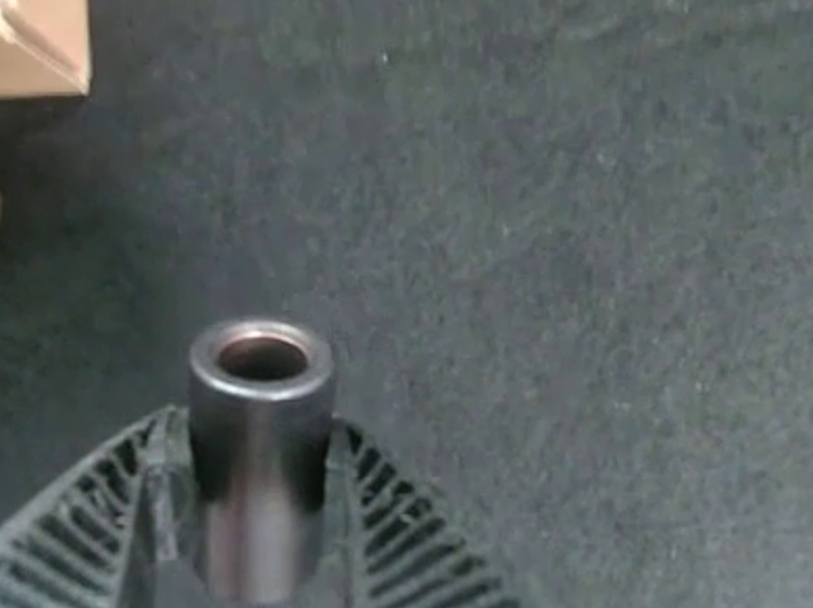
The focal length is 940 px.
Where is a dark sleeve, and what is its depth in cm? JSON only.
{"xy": [259, 394], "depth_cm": 11.8}
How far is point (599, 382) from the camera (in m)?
0.188
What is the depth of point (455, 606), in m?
0.095
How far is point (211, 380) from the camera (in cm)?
12.0
